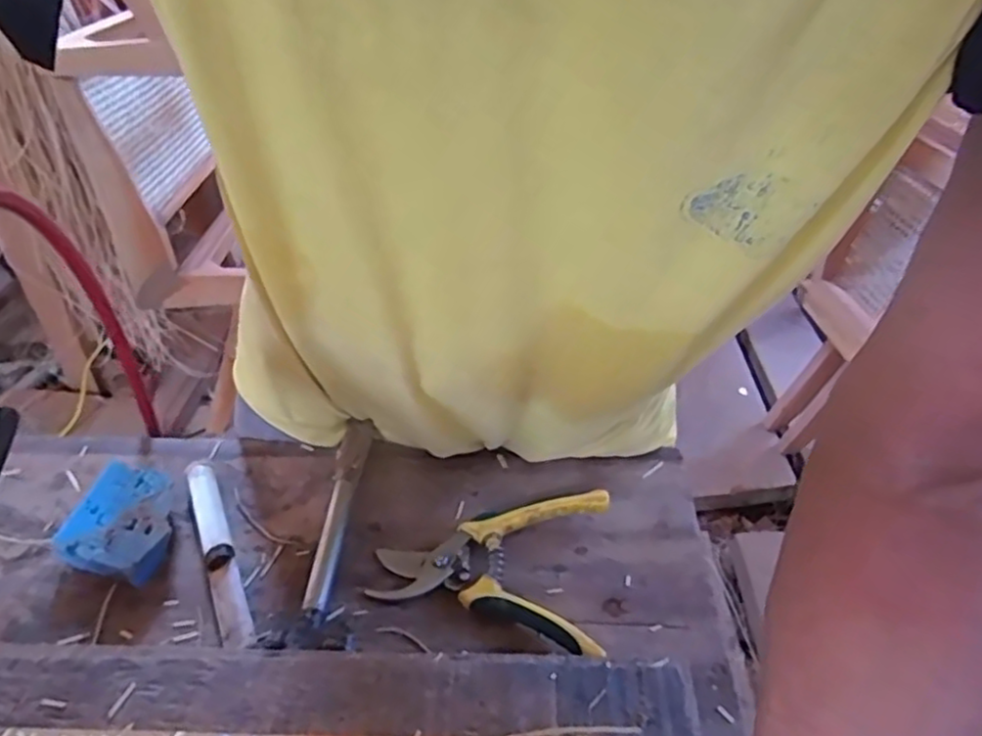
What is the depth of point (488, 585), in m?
0.509
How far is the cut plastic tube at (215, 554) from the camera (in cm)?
53.1
